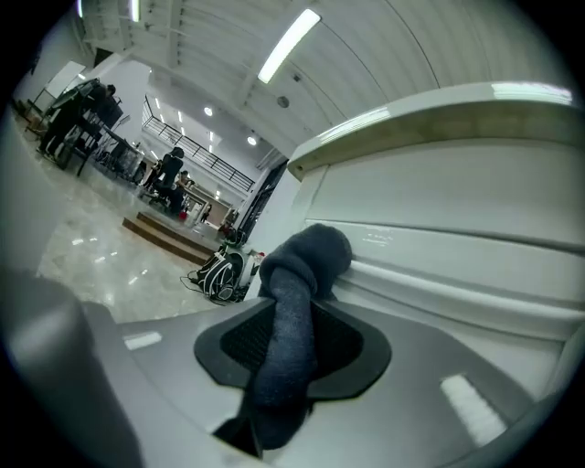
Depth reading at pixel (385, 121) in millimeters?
93

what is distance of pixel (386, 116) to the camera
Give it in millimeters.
92

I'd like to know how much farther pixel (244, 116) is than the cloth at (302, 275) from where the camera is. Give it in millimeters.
1947

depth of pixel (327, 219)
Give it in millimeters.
136

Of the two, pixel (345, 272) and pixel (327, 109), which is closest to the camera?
pixel (345, 272)

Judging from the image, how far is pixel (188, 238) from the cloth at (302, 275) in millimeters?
2089

